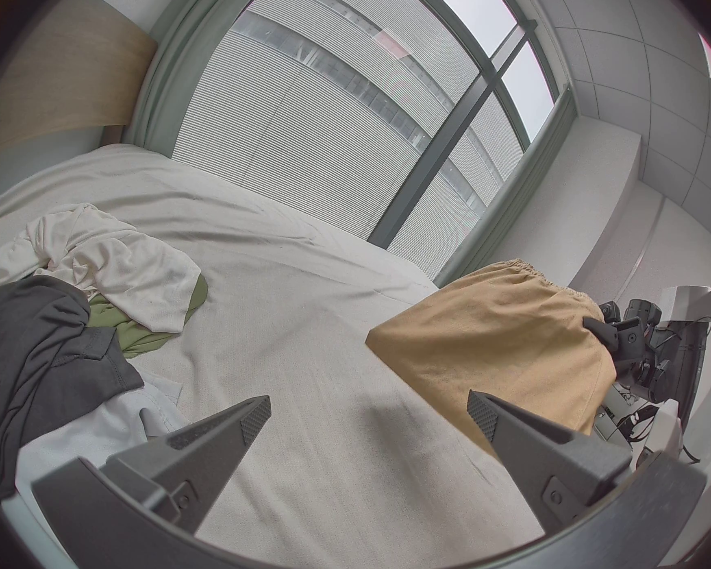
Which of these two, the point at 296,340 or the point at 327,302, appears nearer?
the point at 296,340

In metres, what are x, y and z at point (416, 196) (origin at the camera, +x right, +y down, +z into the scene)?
(0.408, -0.593, 1.324)

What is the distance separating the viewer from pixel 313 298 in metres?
0.442

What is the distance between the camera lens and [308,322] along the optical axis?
37.0 cm

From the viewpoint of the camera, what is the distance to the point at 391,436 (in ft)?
0.837

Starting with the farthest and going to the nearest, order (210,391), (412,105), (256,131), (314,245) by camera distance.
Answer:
(412,105)
(256,131)
(314,245)
(210,391)

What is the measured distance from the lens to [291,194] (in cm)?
111.9

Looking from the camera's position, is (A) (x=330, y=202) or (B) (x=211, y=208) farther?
(A) (x=330, y=202)

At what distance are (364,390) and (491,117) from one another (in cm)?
199.3

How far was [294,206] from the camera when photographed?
1.163 metres

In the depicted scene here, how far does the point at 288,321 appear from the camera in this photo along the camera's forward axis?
1.133 ft

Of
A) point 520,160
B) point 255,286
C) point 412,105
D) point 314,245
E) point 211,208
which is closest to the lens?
point 255,286

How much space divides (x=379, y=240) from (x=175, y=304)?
1342mm

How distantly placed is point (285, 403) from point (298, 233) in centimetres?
62.8

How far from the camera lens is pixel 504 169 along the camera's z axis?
1474 mm

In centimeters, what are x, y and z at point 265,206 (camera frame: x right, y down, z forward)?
(-38.1, -33.2, 82.5)

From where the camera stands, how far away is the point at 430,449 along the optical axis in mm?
259

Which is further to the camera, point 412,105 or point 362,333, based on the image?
point 412,105

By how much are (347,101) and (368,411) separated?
1354 mm

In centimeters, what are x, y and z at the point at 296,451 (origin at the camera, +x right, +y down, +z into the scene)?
(-6.5, 17.7, 18.2)

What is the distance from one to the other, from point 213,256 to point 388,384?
407 millimetres

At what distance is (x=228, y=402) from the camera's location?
187 millimetres

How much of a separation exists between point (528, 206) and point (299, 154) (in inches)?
81.92
